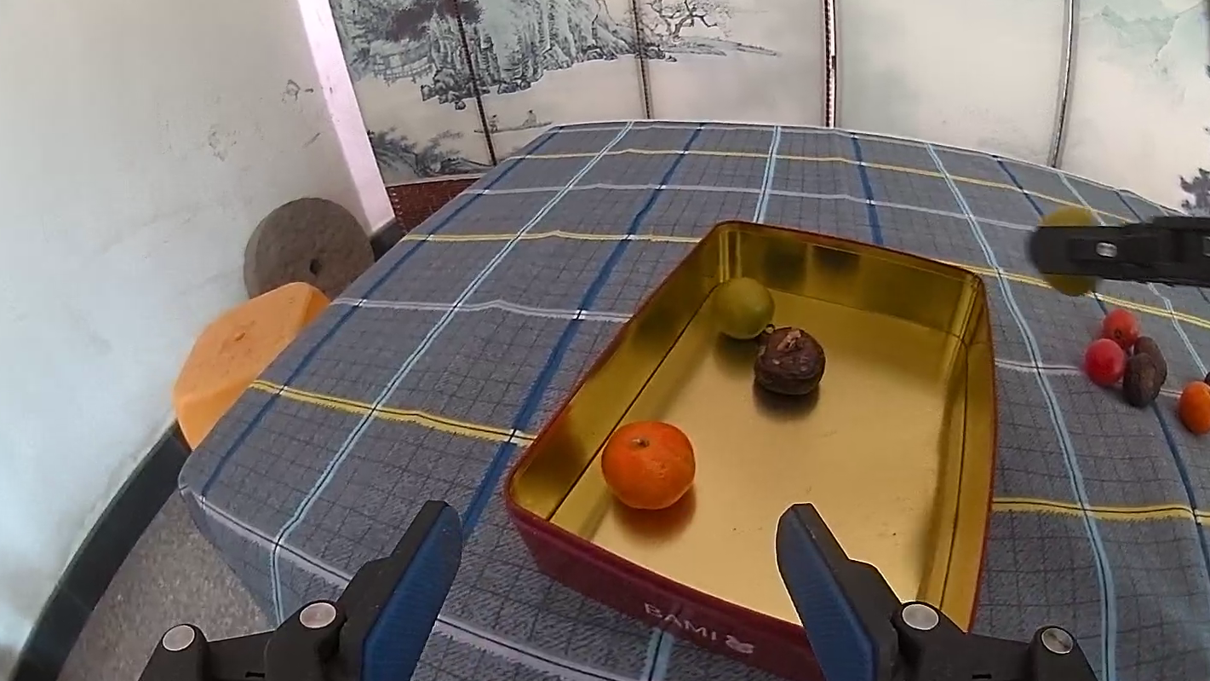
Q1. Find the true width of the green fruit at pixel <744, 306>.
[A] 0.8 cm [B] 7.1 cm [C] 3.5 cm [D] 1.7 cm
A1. C

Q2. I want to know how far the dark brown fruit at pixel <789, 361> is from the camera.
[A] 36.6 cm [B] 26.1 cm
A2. B

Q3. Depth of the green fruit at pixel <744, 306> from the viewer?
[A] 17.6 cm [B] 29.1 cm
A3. B

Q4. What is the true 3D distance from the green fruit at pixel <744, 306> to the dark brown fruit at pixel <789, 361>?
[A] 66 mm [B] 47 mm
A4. B

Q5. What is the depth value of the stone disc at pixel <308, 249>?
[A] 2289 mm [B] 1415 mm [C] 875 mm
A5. B

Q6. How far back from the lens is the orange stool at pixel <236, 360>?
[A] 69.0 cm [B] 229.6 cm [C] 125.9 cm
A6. A

